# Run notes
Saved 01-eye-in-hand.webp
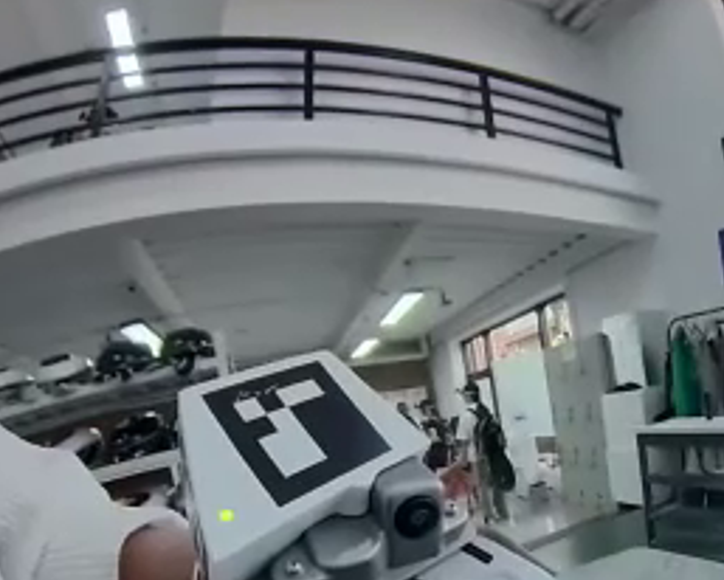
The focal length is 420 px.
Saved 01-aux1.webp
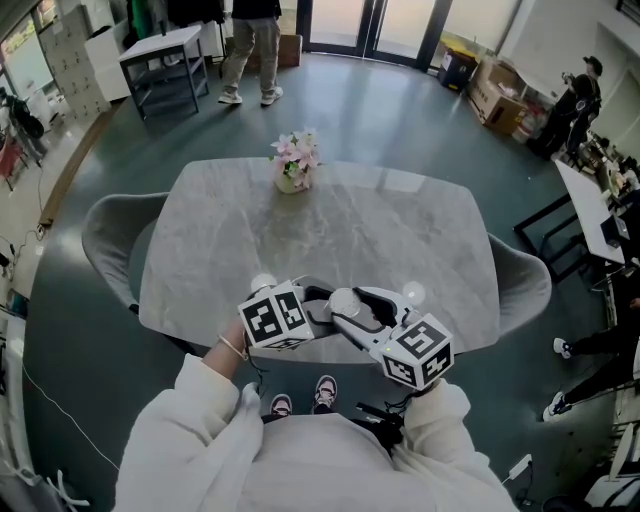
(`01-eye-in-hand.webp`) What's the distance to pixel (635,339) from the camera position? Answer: Roughly 2.9 m
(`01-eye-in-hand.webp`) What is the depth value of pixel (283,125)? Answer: Roughly 2.7 m
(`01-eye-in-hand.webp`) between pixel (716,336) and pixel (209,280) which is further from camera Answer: Pixel (209,280)
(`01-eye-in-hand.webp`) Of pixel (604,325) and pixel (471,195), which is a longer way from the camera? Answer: Pixel (604,325)
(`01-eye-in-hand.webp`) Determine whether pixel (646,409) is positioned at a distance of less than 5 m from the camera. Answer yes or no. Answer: Yes
